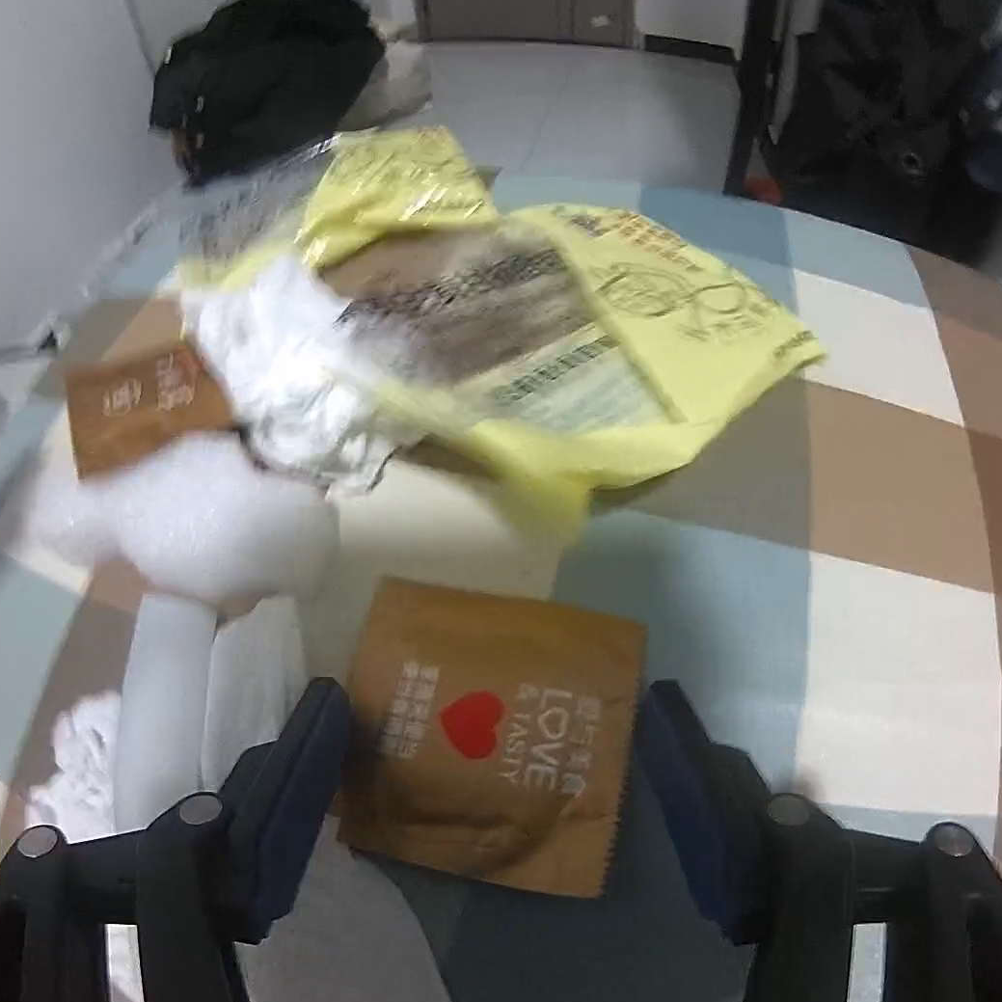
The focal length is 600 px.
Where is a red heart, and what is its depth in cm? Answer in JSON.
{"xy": [471, 717], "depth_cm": 10.9}
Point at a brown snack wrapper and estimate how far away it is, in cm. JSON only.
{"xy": [487, 761], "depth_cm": 10.6}
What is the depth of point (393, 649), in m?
0.118
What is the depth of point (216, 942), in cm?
5.0
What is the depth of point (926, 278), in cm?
18.8
